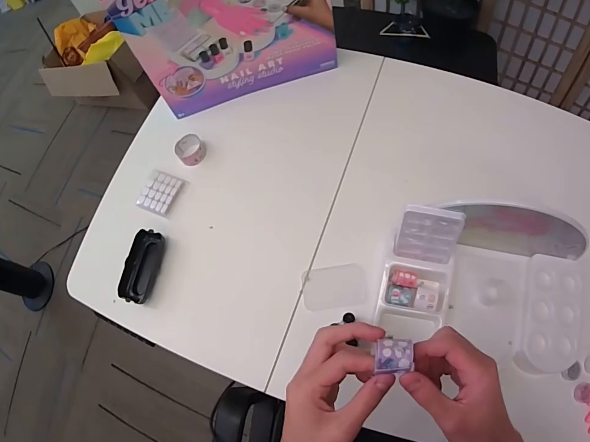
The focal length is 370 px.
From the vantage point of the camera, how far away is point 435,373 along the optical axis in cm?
30.3

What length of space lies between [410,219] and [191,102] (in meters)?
0.444

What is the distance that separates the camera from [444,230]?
0.402 meters

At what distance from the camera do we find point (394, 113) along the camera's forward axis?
585mm

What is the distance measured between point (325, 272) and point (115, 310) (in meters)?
0.346

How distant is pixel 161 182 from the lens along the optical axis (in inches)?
23.48

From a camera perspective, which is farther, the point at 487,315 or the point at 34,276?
the point at 34,276

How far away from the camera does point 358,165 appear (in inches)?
22.02

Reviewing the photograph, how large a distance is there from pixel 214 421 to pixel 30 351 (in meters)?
1.504

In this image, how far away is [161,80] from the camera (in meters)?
0.558

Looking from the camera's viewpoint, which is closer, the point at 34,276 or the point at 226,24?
the point at 226,24

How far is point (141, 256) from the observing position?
552 mm

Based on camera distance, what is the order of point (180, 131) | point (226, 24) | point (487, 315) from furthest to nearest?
point (180, 131), point (226, 24), point (487, 315)

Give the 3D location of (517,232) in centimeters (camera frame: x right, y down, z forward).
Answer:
(27.0, 1.2, 39.5)

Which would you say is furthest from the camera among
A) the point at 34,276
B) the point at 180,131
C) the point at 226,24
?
the point at 34,276

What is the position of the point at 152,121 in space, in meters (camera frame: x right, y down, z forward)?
(-0.273, -0.192, 0.660)

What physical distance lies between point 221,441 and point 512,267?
479 millimetres

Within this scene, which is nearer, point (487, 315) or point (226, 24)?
point (487, 315)

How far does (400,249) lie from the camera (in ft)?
1.475

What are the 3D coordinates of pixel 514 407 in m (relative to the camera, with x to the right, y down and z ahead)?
(0.305, 0.257, 0.402)

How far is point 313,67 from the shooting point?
0.626 meters

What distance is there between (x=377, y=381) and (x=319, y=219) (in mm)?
298

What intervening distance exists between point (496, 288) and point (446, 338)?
0.695ft
